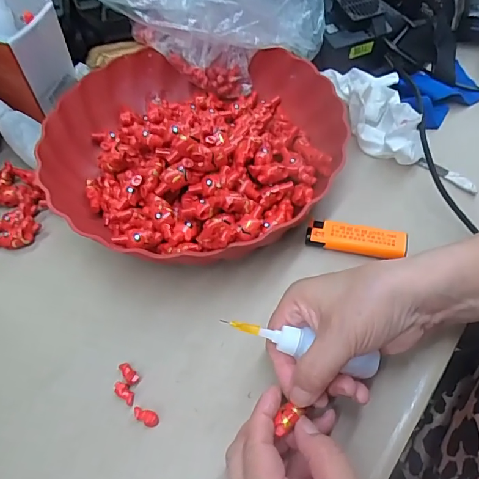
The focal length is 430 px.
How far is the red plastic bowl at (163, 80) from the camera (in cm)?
36.4
